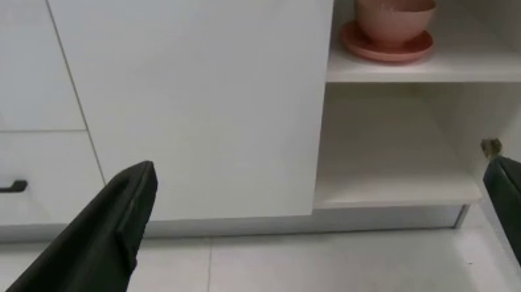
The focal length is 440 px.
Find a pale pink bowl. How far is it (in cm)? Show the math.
Position in the image: (390, 27)
Endpoints: (356, 15), (428, 20)
Size in the image = √((428 − 356)² + (20 − 15)²) = 72 px
Actual size ≈ 12.1 cm
Distance = focal length × actual size / size in the image = 440 × 12.1 / 72 = 73.9 cm
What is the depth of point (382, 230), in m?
0.970
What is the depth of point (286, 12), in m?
0.601
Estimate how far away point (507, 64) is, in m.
0.760
